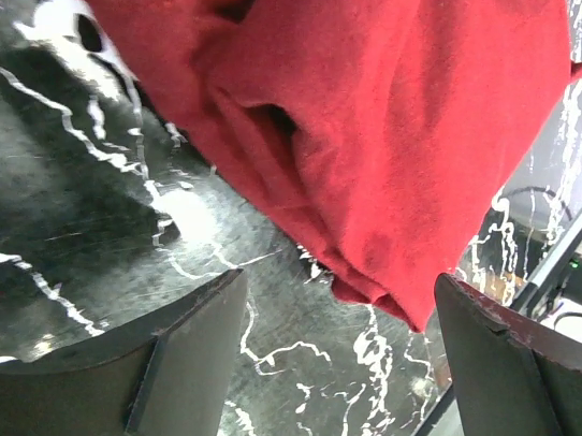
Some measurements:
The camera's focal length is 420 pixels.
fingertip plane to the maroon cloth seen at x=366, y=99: 0.043 m.
